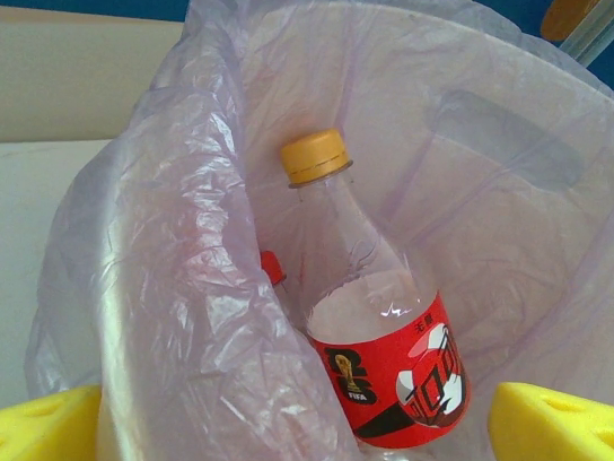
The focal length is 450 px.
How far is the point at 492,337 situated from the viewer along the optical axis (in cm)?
27.7

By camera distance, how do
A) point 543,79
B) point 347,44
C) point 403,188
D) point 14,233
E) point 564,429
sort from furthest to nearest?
point 14,233
point 403,188
point 543,79
point 347,44
point 564,429

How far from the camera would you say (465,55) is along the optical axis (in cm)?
20.6

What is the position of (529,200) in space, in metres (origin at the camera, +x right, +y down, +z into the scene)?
(0.121, -0.016, 0.244)

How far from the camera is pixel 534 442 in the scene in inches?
3.05

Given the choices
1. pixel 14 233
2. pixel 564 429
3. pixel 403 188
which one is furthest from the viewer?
pixel 14 233

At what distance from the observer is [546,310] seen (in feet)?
0.830

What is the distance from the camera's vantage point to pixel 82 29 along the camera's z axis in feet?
1.292

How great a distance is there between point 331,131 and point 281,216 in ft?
0.160

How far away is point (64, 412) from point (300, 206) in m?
0.151

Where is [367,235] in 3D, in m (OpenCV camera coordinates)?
(0.028, 0.003, 0.212)

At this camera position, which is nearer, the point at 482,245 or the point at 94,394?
the point at 94,394

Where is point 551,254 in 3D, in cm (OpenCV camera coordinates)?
(13.5, 1.3, 24.7)

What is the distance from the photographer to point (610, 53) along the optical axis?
705 millimetres

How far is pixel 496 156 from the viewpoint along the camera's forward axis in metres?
0.239

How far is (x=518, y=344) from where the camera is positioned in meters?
0.265

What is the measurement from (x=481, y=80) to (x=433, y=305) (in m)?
0.110

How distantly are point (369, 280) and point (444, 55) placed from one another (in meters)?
0.108

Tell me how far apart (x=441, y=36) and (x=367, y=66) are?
1.38 inches

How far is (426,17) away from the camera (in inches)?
7.46

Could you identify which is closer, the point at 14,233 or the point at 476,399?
the point at 476,399

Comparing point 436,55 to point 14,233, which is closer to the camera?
point 436,55

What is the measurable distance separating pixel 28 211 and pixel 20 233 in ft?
0.080
